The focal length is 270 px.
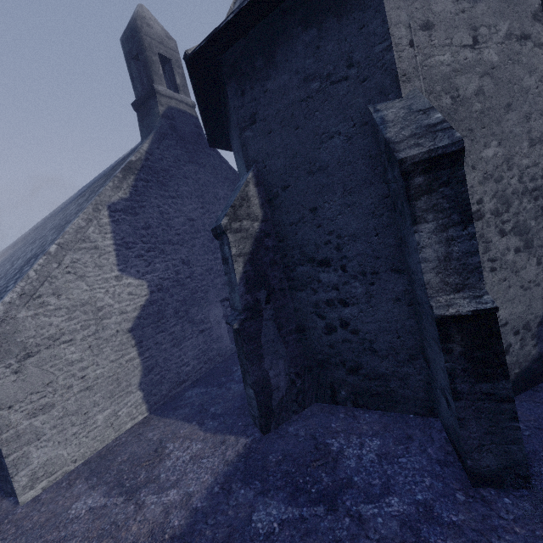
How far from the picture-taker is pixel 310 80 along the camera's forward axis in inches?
180

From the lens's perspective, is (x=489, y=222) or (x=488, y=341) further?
(x=489, y=222)

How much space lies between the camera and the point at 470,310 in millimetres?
3041

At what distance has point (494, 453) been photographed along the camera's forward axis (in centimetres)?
321

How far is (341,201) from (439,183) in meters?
1.69

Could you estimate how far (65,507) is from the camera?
15.1 feet

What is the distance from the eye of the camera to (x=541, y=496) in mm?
2773

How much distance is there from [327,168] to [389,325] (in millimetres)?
2921

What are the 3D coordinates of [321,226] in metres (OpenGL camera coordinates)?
(0.91, 0.82, -4.98)

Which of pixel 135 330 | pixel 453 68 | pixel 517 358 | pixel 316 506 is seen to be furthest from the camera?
pixel 135 330

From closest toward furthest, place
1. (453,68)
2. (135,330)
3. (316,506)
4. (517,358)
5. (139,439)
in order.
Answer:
(316,506)
(453,68)
(517,358)
(139,439)
(135,330)

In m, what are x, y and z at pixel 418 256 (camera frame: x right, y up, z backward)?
(1.82, 0.18, -3.37)

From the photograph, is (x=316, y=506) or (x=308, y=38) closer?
(x=316, y=506)

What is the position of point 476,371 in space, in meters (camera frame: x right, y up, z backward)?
(2.39, -1.16, -3.17)

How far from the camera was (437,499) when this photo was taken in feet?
10.8

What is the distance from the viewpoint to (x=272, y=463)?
4449 millimetres

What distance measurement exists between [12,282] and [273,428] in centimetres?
854

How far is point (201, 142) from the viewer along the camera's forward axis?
10.6m

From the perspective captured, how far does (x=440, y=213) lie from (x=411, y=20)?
3065 mm

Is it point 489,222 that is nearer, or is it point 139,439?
point 489,222

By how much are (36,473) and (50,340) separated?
2440 mm

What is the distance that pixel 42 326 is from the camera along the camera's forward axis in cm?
554

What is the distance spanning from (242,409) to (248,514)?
2.61 metres
